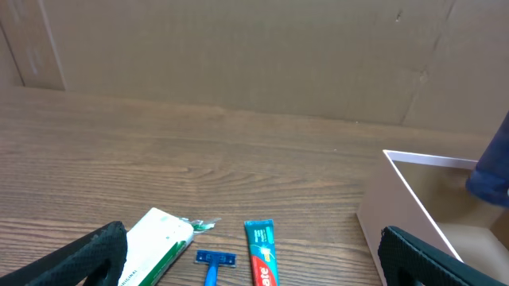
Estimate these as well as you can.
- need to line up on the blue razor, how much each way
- Left by 40 mm, then down by 146 mm
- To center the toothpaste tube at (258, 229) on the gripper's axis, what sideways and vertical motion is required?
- Right by 4 mm, then down by 148 mm
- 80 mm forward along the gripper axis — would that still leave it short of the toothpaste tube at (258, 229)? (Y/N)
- Y
